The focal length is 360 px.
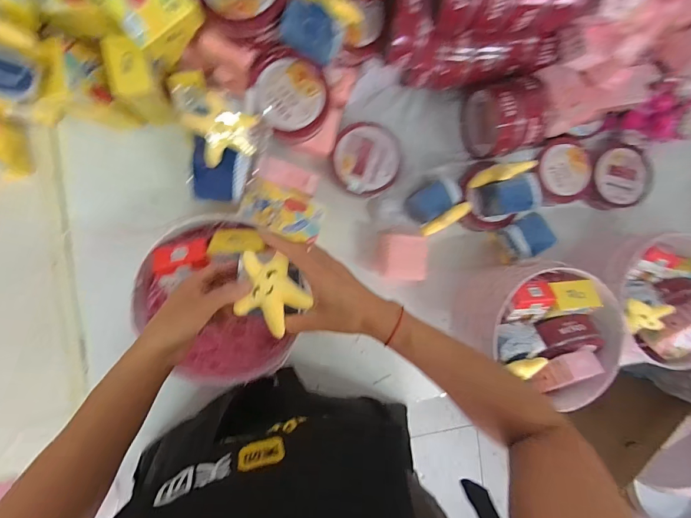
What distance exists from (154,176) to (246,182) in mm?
170

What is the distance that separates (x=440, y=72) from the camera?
58.3 cm

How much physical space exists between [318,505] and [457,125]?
665 mm

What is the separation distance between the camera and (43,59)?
1.437ft

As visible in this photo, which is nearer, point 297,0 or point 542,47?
point 297,0

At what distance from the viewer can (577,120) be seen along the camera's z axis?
2.113 feet

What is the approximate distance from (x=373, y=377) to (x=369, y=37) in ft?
1.838

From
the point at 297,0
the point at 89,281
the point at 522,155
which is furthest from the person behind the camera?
the point at 522,155

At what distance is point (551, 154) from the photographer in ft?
2.150

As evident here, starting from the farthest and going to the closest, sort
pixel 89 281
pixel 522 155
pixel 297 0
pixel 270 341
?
pixel 522 155, pixel 89 281, pixel 270 341, pixel 297 0

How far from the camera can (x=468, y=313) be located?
2.016 feet

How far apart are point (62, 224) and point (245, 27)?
0.417 metres

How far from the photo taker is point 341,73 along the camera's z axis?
554 mm

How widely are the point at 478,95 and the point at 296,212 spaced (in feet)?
1.217

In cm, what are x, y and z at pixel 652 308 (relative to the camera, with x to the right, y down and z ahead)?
(48.9, 7.9, 57.3)

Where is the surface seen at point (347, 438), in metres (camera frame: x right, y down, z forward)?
(0.004, 0.274, 0.549)

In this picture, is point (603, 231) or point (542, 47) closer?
point (542, 47)

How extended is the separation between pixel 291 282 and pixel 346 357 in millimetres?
291

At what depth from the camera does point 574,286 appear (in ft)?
1.863

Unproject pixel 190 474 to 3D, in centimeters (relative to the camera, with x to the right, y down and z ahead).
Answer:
(-11.3, 15.7, 26.2)

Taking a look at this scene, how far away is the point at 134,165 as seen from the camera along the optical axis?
23.32 inches

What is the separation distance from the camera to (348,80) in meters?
0.571
